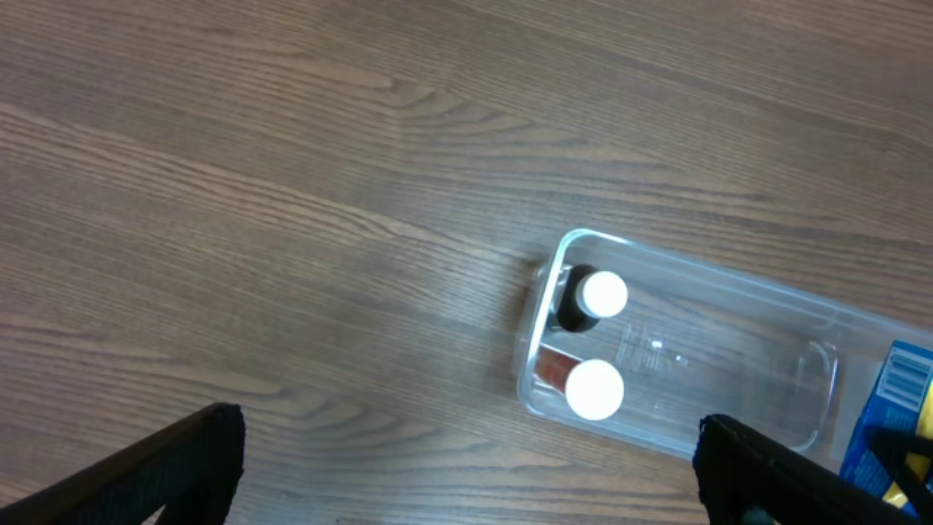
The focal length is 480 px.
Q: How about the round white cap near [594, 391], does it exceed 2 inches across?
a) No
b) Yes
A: a) No
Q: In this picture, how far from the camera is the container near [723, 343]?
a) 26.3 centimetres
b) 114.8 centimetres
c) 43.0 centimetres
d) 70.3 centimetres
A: c) 43.0 centimetres
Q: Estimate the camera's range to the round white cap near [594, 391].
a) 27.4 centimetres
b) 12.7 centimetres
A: a) 27.4 centimetres
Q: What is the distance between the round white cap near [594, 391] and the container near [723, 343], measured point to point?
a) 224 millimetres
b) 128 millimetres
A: a) 224 millimetres
